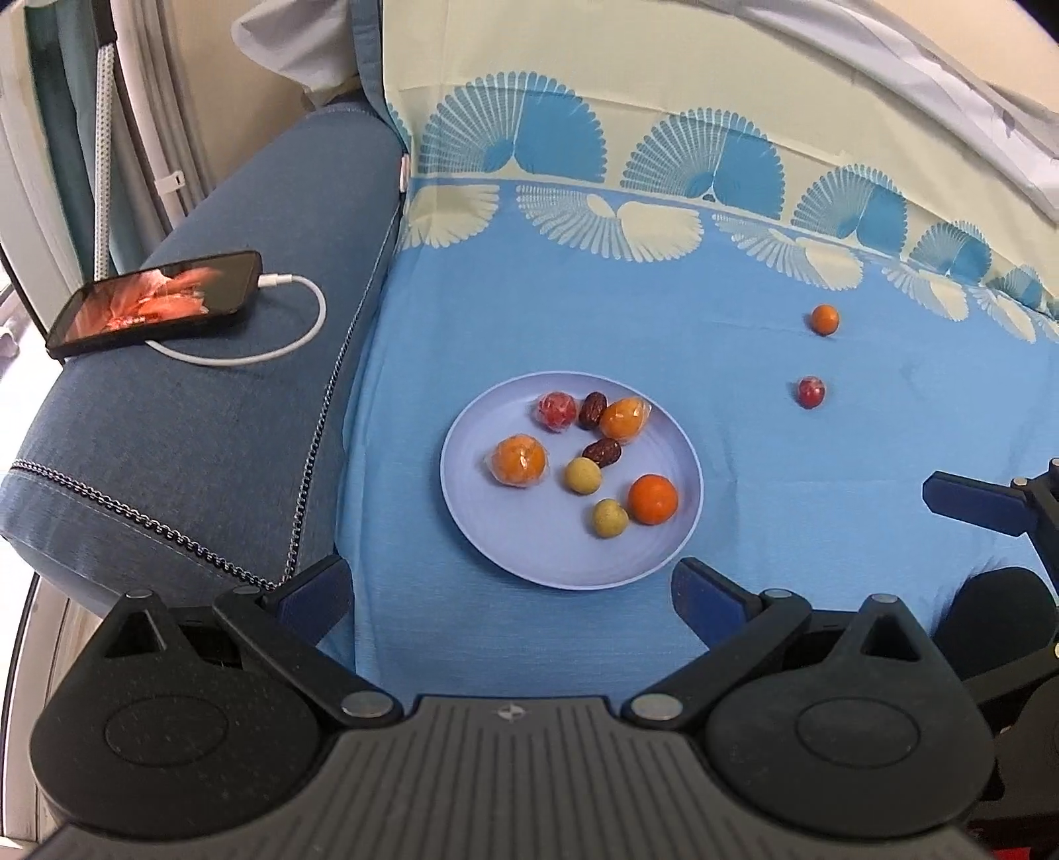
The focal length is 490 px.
To lose sight of the phone as quickly as possible by panning, which way should the camera go, left or right?

right

After turning the image 90 degrees counterclockwise, is the small orange fruit near (652, 494) below or above the phone?

above

Moving straight at a fixed speed, which of the red fruit near (556, 410) or the phone would take the camera more seconds to touch?

the red fruit

With a close-up lens at one fixed working distance, which of the small orange fruit near (652, 494) or the lavender plate near (538, 532) would take more scanning to image completely?

the lavender plate

In a nearest-first ordering of the phone and the red fruit near (556, 410) by distance from the camera, would placing the red fruit near (556, 410) second be correct or wrong?

correct

